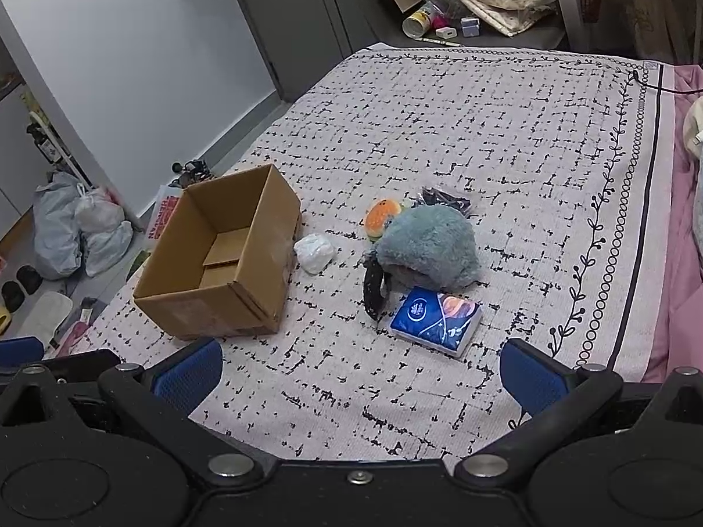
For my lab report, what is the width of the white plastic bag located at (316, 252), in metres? 0.047 m.
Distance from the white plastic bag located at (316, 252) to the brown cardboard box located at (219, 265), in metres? 0.166 m.
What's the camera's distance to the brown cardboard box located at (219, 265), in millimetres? 596 mm.
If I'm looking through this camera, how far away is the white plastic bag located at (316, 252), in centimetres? 52.3 cm.
